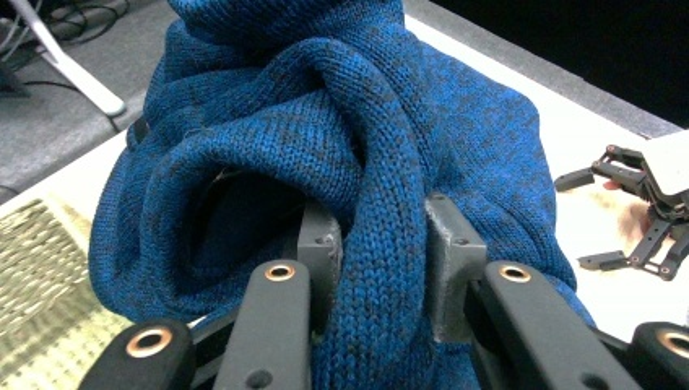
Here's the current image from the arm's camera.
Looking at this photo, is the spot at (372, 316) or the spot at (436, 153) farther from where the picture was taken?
The spot at (436, 153)
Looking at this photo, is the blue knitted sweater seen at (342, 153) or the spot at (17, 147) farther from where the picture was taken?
The spot at (17, 147)
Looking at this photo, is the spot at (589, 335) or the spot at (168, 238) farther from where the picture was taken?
The spot at (168, 238)
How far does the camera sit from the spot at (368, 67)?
8.5 centimetres
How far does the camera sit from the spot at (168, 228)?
9.3 centimetres
